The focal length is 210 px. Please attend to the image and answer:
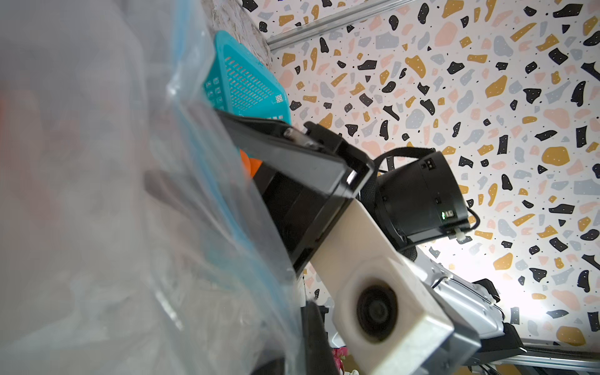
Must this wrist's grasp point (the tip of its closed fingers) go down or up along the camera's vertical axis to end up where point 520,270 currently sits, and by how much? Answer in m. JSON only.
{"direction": "down", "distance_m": 0.156}

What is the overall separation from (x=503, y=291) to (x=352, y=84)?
759mm

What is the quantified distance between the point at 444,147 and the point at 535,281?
1.448 feet

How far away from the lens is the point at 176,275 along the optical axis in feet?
0.22

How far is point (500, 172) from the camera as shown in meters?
0.61

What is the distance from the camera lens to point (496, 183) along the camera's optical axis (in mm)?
619

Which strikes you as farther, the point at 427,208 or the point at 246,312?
the point at 427,208

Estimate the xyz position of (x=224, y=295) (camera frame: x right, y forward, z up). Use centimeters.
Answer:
(-2.4, 6.9, -3.0)

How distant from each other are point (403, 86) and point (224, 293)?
30.12 inches

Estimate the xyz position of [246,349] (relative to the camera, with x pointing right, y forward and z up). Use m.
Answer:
(-0.016, 0.067, -0.046)

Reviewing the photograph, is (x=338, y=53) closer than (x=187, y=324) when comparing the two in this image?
No

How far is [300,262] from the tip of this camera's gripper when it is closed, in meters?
0.03

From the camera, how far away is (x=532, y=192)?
0.60 metres

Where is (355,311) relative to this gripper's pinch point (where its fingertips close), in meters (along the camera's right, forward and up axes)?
(0.027, 0.000, 0.001)

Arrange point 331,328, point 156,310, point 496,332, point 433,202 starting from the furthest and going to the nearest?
point 496,332
point 331,328
point 433,202
point 156,310

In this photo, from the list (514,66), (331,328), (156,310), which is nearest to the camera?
(156,310)

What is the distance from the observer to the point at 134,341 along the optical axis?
0.197ft

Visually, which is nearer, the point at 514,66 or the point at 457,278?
the point at 457,278

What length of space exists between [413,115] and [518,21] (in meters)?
0.31

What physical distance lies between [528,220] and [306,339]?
2.807ft

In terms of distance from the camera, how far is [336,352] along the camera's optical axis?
25.0cm

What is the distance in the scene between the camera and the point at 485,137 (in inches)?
24.14

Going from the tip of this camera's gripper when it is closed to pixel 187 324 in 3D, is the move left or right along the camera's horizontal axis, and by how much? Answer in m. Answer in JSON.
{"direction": "left", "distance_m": 0.033}

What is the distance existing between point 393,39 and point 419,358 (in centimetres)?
79.1

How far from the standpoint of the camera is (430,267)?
0.27 meters

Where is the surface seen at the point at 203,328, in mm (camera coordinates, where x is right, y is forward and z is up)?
(-29, 65, -38)

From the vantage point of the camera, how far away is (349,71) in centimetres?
68.5
